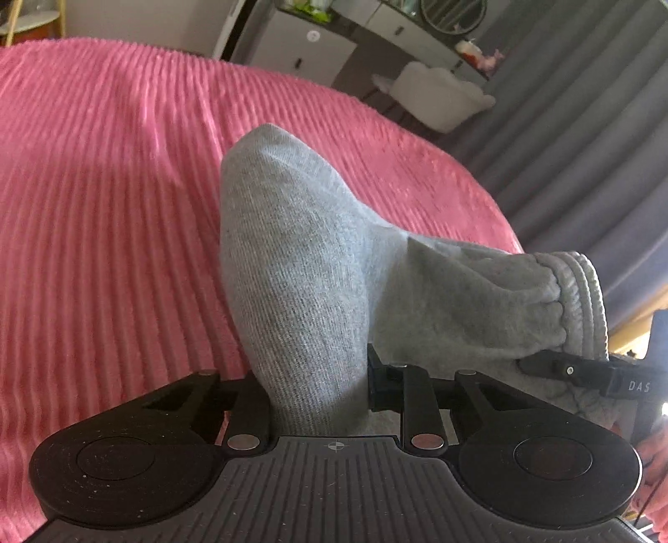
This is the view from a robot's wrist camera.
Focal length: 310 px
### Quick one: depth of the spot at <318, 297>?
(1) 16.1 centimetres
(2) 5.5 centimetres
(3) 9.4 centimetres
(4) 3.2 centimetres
3

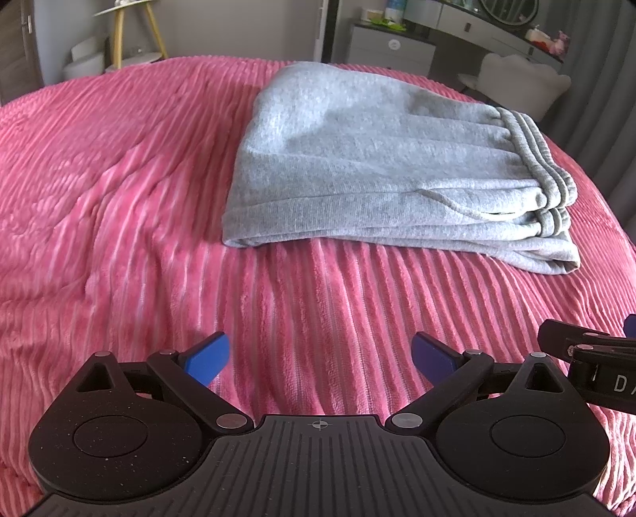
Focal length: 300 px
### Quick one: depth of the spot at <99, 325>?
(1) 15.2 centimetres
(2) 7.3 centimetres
1

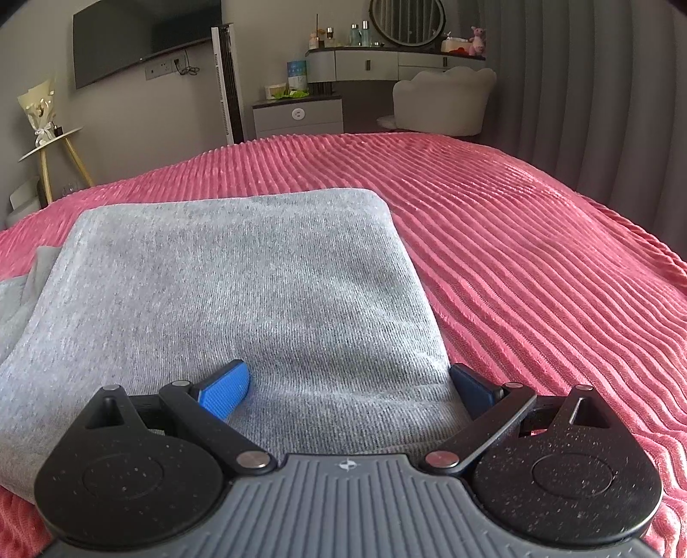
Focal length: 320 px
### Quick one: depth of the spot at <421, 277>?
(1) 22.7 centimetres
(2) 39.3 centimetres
1

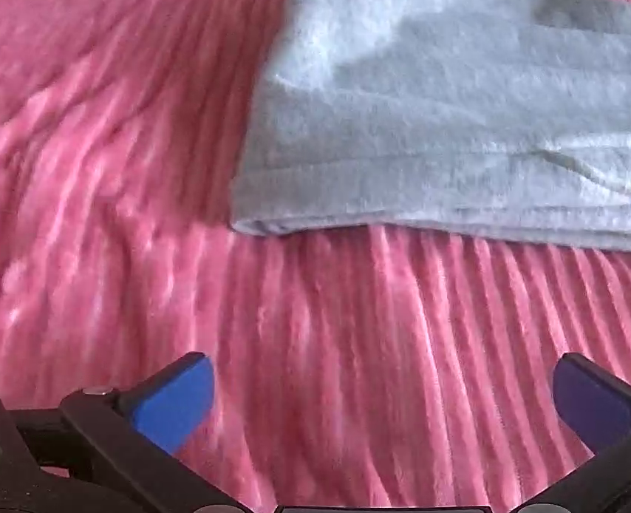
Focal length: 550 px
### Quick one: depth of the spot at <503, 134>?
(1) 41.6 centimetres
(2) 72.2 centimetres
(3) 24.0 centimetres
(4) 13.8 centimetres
3

